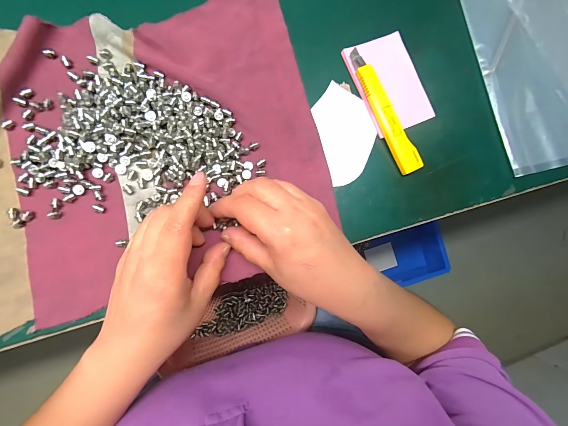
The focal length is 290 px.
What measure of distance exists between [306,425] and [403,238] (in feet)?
3.144

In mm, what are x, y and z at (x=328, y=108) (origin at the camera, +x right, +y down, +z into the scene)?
(44, -103, 285)

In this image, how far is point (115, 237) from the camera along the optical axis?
9.73 inches

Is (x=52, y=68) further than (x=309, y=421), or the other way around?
(x=52, y=68)

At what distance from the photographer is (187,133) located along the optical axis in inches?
9.87

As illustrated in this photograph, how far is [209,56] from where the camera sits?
0.272 metres

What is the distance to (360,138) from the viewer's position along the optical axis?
0.288 meters

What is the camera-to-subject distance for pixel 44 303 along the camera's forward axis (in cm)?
23.3

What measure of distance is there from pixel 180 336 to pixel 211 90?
212 millimetres

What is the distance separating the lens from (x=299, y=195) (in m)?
0.228

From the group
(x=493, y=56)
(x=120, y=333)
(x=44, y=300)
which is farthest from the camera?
(x=493, y=56)

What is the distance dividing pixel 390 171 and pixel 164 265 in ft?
0.720

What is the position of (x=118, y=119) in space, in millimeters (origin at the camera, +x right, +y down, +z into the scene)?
(-140, -80, 246)

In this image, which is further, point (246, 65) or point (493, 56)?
point (493, 56)

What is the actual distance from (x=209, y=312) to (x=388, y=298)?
0.292 m

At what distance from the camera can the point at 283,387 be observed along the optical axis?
0.229 meters

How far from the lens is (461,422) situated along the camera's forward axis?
19.8cm

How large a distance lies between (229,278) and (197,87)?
17.6 cm

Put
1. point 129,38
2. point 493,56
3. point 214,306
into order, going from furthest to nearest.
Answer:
point 214,306, point 493,56, point 129,38

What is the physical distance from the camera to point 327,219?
22.5cm

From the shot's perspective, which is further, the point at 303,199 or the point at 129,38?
the point at 129,38

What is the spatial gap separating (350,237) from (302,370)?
12.2 cm

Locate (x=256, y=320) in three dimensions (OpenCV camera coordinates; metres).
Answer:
(-0.042, 0.166, 0.449)
